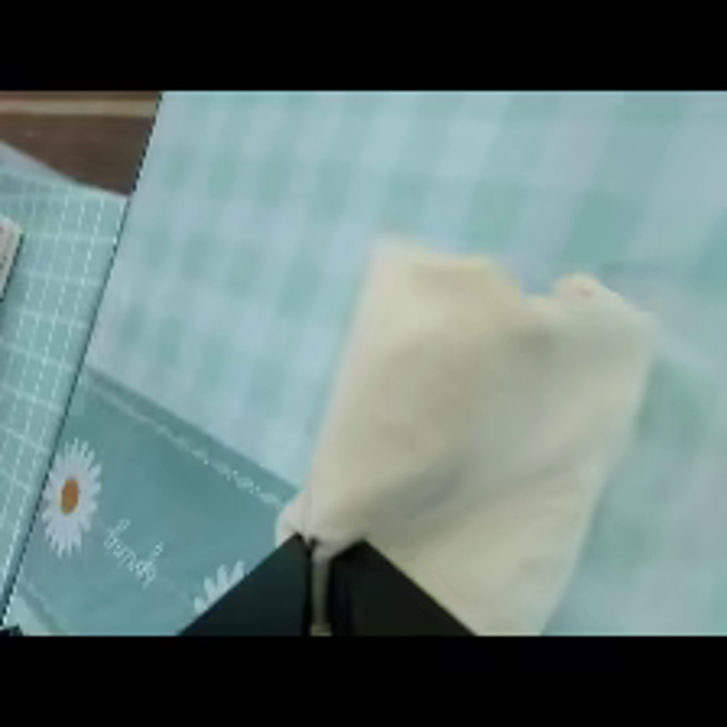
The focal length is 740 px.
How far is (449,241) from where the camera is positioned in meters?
0.474

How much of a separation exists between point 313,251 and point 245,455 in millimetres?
168

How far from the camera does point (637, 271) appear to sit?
38.4 cm

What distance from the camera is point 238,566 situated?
57.4 centimetres

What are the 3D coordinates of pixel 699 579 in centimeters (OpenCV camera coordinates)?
(18.2, 8.3, 35.5)

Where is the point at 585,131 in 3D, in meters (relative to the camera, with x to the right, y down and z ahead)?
(0.151, -0.152, 0.417)

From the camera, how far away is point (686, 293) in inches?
14.43

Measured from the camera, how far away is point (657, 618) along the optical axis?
0.367m

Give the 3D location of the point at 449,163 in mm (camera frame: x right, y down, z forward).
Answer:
(86, -154, 477)

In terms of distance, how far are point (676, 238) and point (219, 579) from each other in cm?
40.2

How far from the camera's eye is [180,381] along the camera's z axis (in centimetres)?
66.4

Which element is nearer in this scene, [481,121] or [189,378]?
[481,121]

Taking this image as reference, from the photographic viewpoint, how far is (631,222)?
386 mm

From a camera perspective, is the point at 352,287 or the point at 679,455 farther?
the point at 352,287

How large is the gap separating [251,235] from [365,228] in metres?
0.134

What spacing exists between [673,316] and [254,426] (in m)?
0.317

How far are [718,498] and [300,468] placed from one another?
10.96 inches

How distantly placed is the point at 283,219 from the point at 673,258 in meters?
0.315

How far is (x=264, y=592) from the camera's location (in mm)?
148

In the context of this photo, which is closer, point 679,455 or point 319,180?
point 679,455

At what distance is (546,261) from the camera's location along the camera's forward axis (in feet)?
1.378
